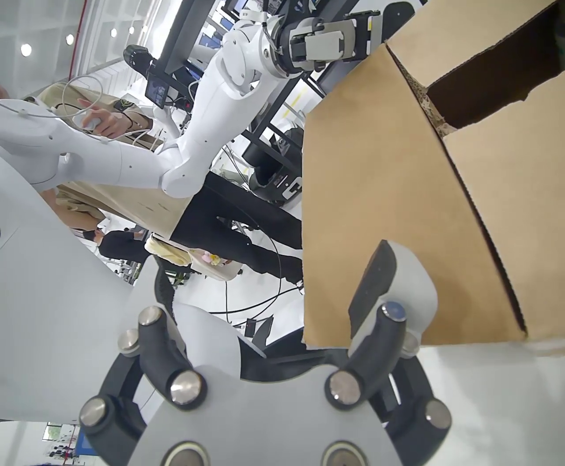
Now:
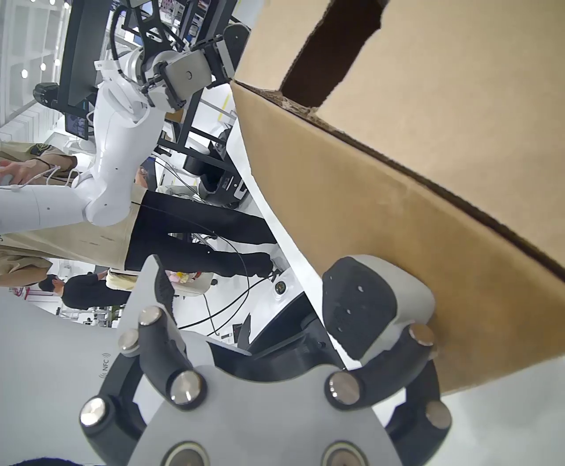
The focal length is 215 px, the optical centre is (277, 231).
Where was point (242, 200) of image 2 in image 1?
[289, 201]
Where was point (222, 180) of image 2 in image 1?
[275, 177]
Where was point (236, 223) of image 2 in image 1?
[283, 222]
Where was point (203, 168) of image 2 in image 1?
[262, 160]
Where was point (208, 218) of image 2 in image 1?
[257, 211]
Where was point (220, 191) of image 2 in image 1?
[271, 187]
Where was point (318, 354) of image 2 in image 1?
hidden
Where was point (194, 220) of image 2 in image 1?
[245, 210]
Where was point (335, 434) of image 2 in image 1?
on the gripper
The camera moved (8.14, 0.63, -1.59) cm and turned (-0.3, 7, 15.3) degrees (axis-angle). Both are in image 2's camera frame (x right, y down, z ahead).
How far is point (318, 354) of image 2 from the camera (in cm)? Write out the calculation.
Match in image 1: hidden, so can't triangulate
Depth by eye ≈ 72.4 cm
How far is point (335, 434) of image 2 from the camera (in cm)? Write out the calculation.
Match in image 1: it moves with the camera, so can't triangulate
Depth by eye ≈ 5.0 cm
